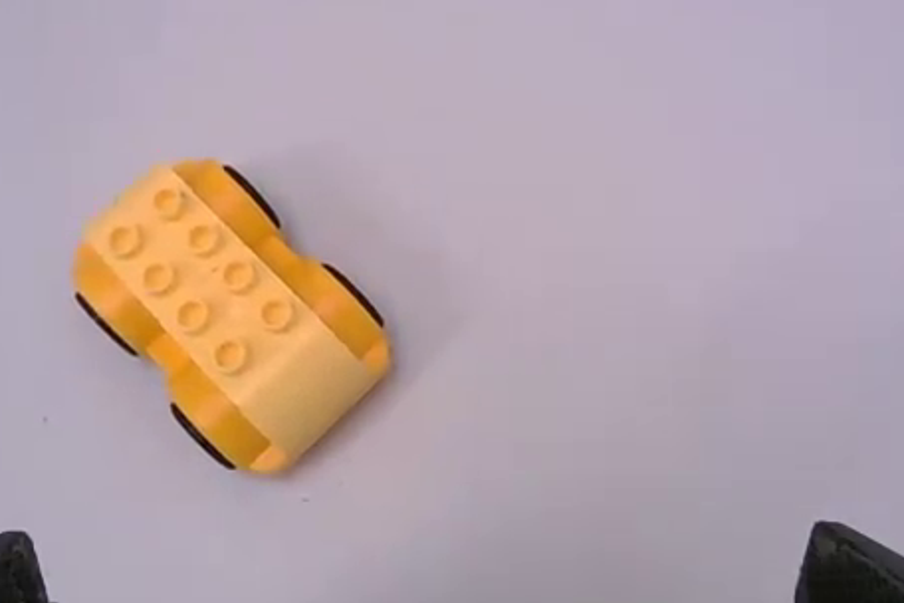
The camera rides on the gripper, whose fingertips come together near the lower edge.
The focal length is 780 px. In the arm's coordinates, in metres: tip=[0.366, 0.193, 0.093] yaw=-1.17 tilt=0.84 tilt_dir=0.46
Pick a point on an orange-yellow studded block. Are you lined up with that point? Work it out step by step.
Orange-yellow studded block: at (266, 344)
Going straight down, the gripper lands at: (457, 592)
Gap right in the picture ≈ -0.046 m
Gap up in the picture ≈ 0.061 m
Picture right, in the arm's axes = (cos(yaw), sin(yaw)) = (cos(-1.17), sin(-1.17)) = (0.390, -0.921)
Picture up, in the arm's axes = (-sin(yaw), cos(yaw)) = (0.921, 0.390)
Move = gap right × picture right + gap up × picture up = -0.046 × (0.390, -0.921) + 0.061 × (0.921, 0.390) = (0.038, 0.066) m
Target = tip + move = (0.366, 0.193) + (0.038, 0.066) = (0.404, 0.259) m
Length of the move = √(0.038² + 0.066²) = 0.076 m
Lined up (within 0.02 m)? 0.076 ≥ 0.02, so no
